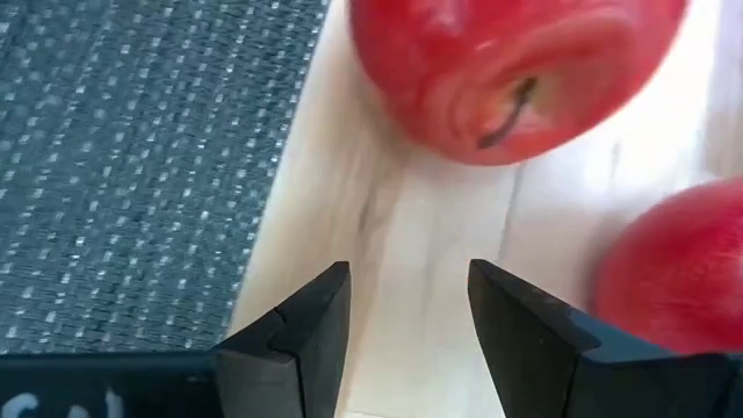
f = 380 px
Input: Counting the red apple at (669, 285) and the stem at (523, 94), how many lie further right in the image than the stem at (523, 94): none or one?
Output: one
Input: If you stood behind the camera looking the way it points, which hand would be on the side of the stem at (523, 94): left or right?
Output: right
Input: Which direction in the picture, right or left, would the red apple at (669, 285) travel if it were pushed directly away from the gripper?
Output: right
